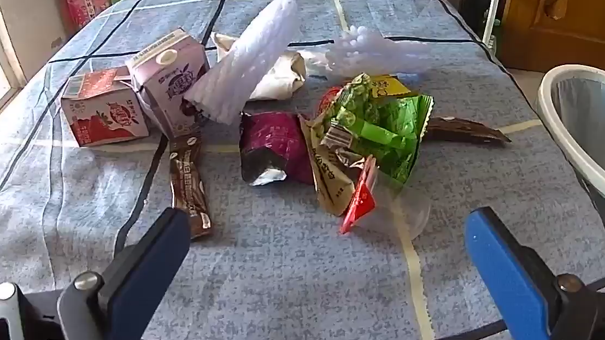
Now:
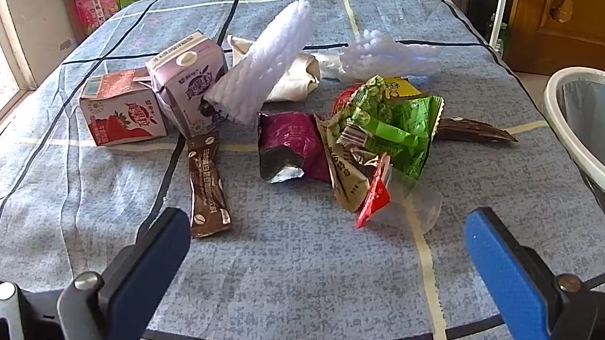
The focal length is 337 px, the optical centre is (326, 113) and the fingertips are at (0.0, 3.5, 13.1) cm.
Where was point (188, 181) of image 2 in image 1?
[169, 183]
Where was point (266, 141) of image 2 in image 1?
[247, 142]
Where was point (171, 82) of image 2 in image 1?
[150, 81]
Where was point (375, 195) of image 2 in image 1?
[359, 200]
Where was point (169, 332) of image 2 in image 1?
[149, 339]
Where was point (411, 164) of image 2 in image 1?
[398, 167]
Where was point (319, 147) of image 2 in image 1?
[302, 149]
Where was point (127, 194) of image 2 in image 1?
[108, 197]
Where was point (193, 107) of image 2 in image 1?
[174, 107]
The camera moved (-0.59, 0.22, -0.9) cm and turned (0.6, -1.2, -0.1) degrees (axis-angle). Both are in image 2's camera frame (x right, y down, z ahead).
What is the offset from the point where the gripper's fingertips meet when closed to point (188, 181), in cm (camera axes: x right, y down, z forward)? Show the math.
In image 1: (169, 183)
Lens distortion: too large to triangulate
Depth by eye ~ 22.3 cm
Right of the camera ~ -9.8 cm
Down from the camera ~ 4.8 cm
From the fingertips = (right, down, depth) - fingertips = (-9.8, 4.8, 22.3) - (0.0, 3.5, 13.1) = (-9.8, 1.3, 9.2) cm
Would closing now pinch that exact spot? no
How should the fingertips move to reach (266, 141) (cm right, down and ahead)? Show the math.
In image 1: (247, 142)
Lens distortion: too large to triangulate
Depth by eye ~ 21.9 cm
Right of the camera = (x - centre x) * depth / focal length = (266 - 326) * 21.9 / 337 = -3.9 cm
Down from the camera = (y - centre y) * depth / focal length = (141 - 113) * 21.9 / 337 = 1.8 cm
From the fingertips = (right, down, depth) - fingertips = (-3.9, 1.8, 21.9) - (0.0, 3.5, 13.1) = (-3.9, -1.7, 8.8) cm
Would closing now pinch that exact spot? no
